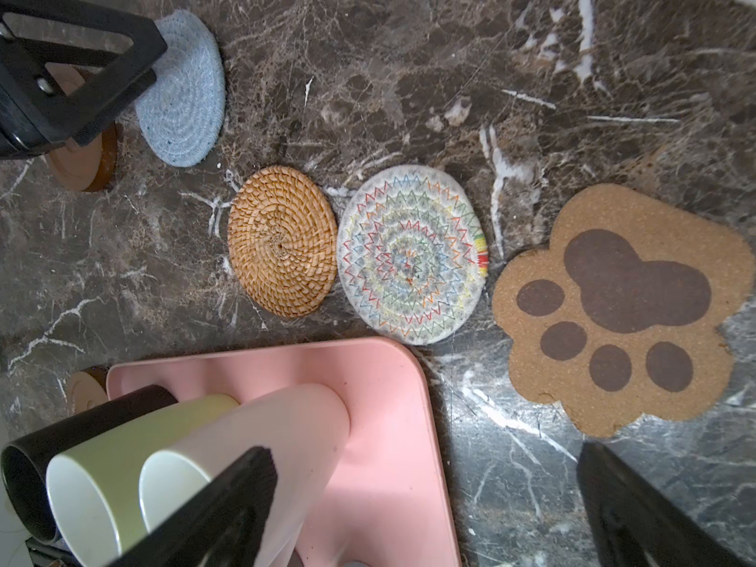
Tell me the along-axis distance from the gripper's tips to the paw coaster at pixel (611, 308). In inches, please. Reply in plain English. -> Moving straight along its axis, the tool tip reaches the level of the paw coaster at pixel (611, 308) after 3.2 inches.
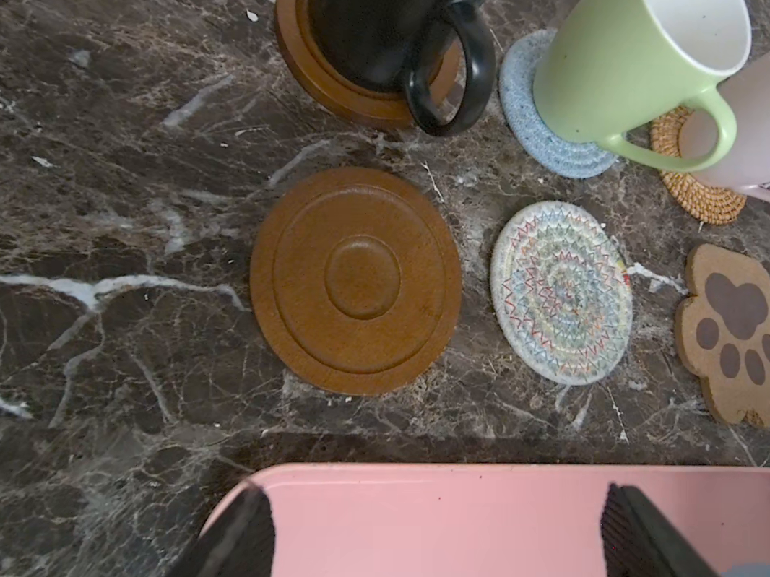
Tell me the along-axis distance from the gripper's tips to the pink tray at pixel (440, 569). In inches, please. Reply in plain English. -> Moving straight along its axis, the tool tip reaches the level of the pink tray at pixel (440, 569) after 3.2 inches.
